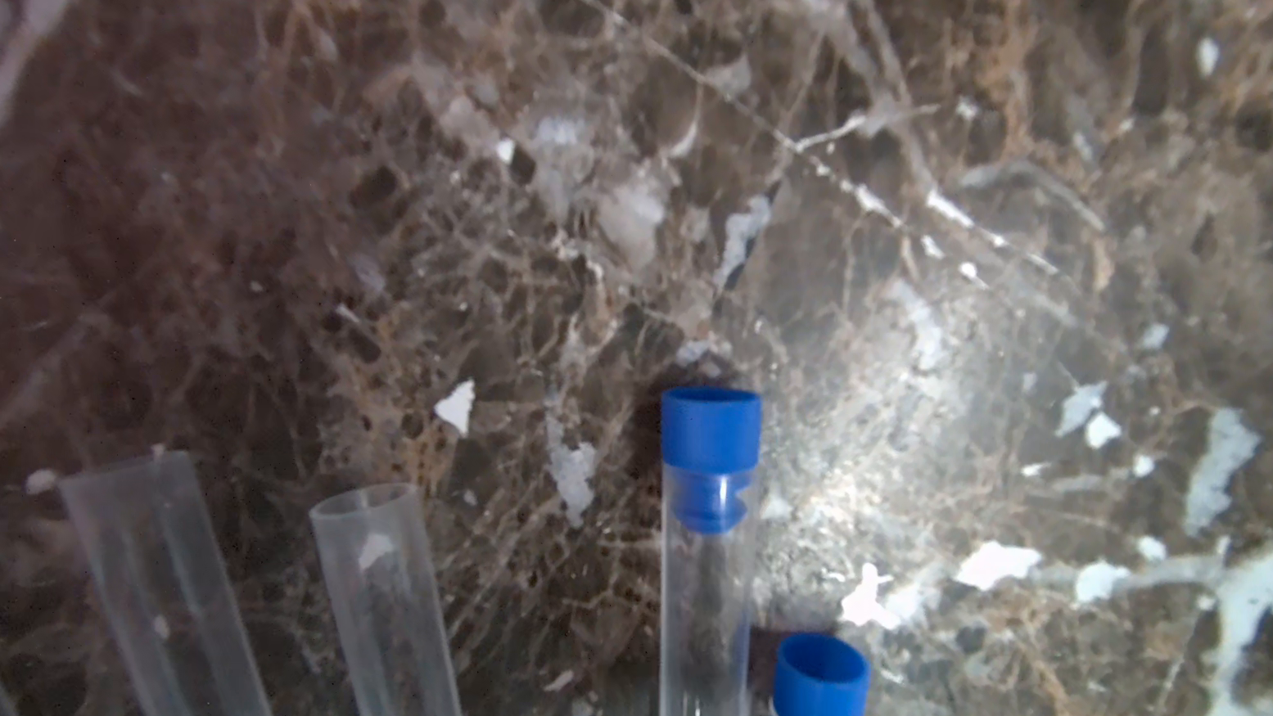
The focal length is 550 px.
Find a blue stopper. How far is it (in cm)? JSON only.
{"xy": [820, 669], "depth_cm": 9.1}
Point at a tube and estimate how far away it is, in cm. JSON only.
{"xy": [138, 513], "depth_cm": 9.4}
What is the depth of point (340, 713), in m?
0.102
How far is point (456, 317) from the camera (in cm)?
8.9
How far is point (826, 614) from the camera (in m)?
0.102
